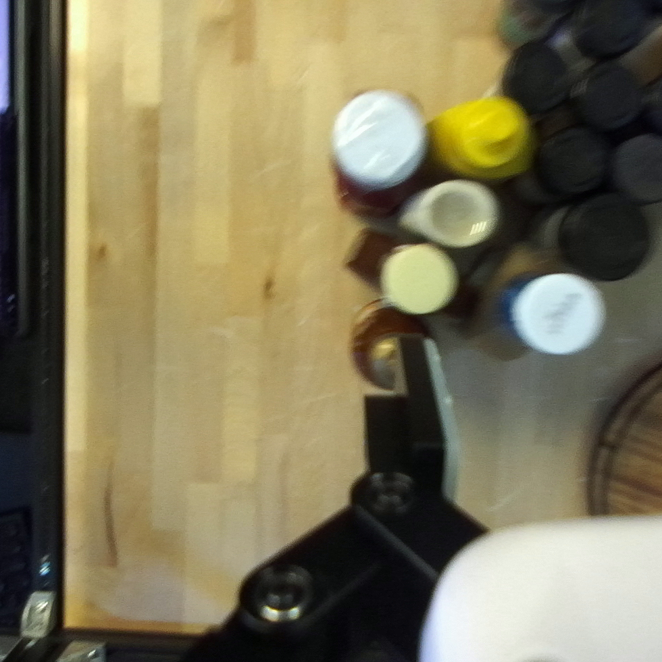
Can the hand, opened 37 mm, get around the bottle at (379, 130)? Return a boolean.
false
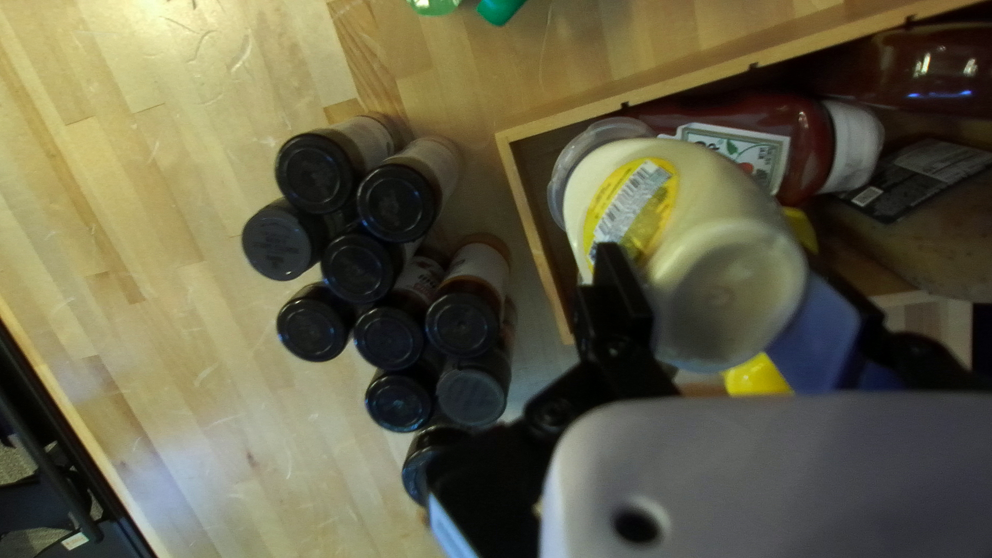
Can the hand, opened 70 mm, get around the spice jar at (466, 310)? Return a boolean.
true
